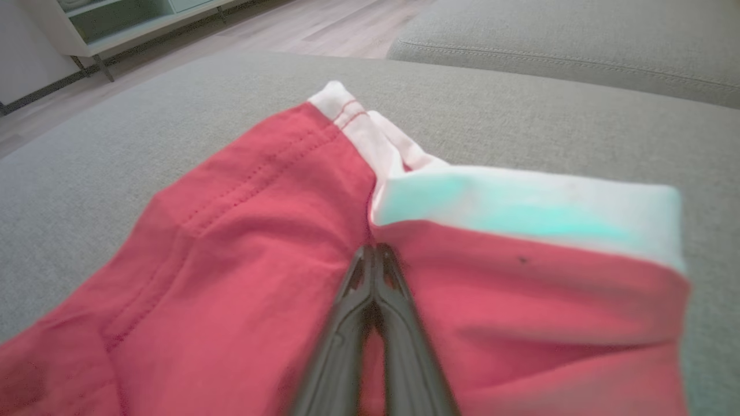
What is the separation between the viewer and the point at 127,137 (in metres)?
0.23

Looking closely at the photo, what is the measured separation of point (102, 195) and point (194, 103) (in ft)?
0.41

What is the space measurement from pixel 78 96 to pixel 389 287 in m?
2.15

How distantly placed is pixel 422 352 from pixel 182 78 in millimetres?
403

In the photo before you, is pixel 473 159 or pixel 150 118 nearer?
pixel 473 159

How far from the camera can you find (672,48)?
0.32 meters

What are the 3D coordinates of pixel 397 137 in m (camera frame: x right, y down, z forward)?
(0.011, -0.037, 0.114)

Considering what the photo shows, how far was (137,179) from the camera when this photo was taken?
0.18m

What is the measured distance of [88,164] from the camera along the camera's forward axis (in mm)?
210

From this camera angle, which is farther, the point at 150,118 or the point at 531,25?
the point at 531,25

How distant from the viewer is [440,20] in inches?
17.35

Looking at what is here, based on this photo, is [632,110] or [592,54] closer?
[632,110]

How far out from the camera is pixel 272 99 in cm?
24.0

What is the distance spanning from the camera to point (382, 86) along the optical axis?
0.24 meters

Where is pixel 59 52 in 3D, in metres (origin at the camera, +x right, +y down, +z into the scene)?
(-1.691, -0.974, 1.428)

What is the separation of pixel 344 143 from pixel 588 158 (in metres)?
0.13

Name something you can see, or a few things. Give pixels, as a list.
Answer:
- red garment (248, 231)
- white waistband (520, 200)

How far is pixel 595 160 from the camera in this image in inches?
5.75
